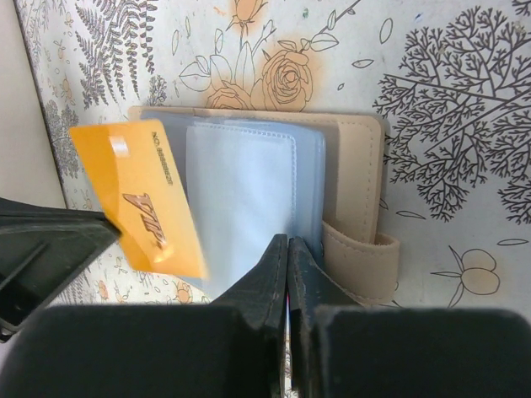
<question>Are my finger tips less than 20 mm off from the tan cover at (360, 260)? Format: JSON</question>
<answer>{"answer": false}</answer>
